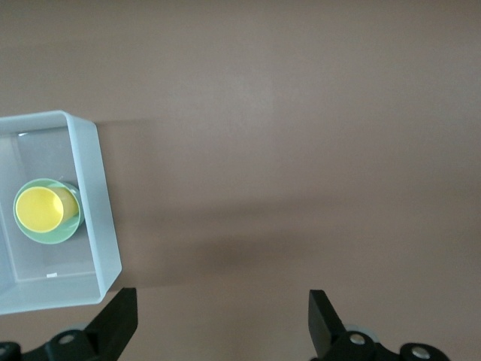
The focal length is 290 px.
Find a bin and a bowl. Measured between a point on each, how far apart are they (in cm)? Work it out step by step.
Bin: at (94, 195), depth ≈ 50.4 cm
Bowl: at (54, 238), depth ≈ 49.7 cm
Difference in the image plane ≈ 9.8 cm
Depth difference = 50.4 - 49.7 = 0.7 cm
Straight-line distance = sqrt(difference in the image plane^2 + depth difference^2) = sqrt(9.8^2 + 0.7^2) = 9.8 cm
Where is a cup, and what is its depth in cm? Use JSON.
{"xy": [39, 209], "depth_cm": 47.3}
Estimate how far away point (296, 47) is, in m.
0.52
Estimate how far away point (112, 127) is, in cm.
54.8
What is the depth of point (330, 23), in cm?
51.5
